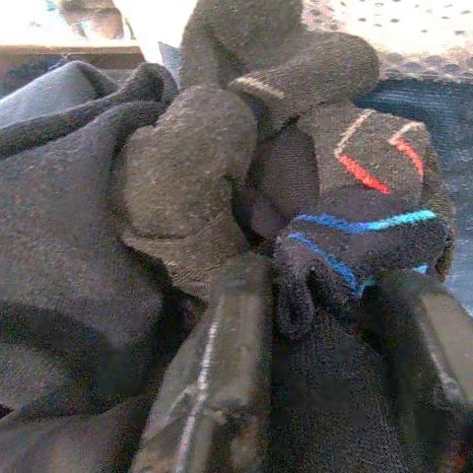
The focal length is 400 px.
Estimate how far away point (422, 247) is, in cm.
10.2
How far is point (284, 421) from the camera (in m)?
0.077
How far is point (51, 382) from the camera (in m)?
0.112
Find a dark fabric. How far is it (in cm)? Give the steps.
Location: (67, 304)
Edge pixels: (73, 108), (73, 387)
Size in the image = 387 - 108 = 279 px
Real size ≈ 7.9 cm
Depth = focal length * real size / size in the image = 400 * 7.9 / 279 = 11.3 cm
